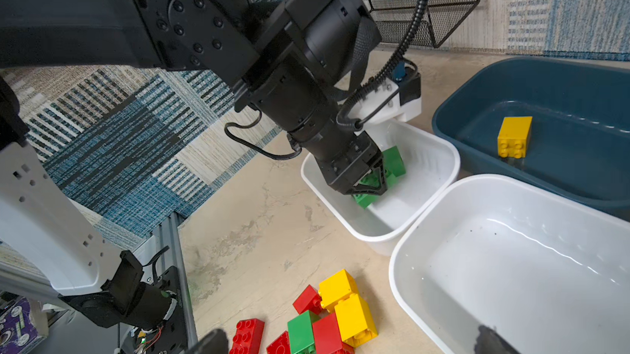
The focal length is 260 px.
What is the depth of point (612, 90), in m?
0.285
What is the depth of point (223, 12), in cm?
17.7
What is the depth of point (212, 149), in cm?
69.4
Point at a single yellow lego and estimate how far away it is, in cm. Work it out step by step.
Location: (513, 136)
Edge pixels: (511, 156), (516, 117)
Size in the image = sqrt((516 - 511)^2 + (156 - 117)^2) = 39 px
Physical size: about 4.9 cm
Depth = focal length * physical size / size in the image = 260 * 4.9 / 39 = 32.7 cm
